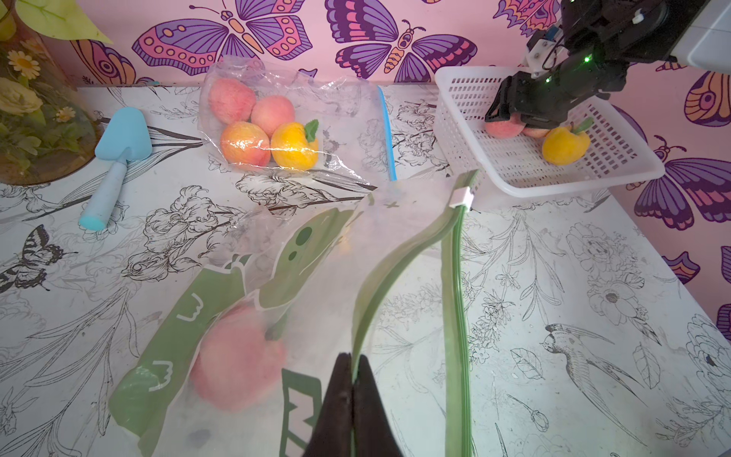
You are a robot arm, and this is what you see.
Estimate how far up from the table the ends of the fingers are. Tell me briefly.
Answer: The drop is 0.239 meters.
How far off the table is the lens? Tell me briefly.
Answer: It's 0.345 meters up.
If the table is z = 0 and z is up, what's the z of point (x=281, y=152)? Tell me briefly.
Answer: It's 0.055 meters up.
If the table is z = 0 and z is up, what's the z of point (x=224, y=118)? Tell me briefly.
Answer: Its height is 0.053 meters.
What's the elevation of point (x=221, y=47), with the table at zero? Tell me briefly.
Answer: It's 0.048 meters up.
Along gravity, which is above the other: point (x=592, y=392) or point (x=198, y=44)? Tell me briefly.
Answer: It's point (x=198, y=44).
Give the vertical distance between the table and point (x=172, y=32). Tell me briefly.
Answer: Its height is 0.068 meters.
